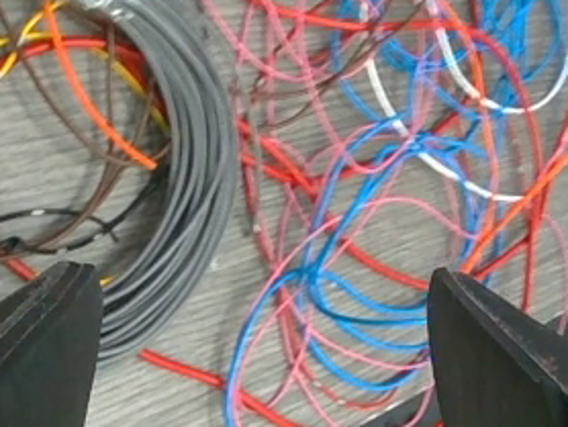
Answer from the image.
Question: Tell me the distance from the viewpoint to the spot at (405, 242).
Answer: About 33.2 centimeters.

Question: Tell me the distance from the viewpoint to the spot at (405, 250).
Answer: About 33.2 centimeters.

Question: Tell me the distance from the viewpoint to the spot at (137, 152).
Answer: About 24.5 centimeters.

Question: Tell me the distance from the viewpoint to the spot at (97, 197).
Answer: About 22.9 centimeters.

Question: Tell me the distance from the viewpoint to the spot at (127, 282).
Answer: About 23.0 centimeters.

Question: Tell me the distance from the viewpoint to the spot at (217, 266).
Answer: About 26.6 centimeters.

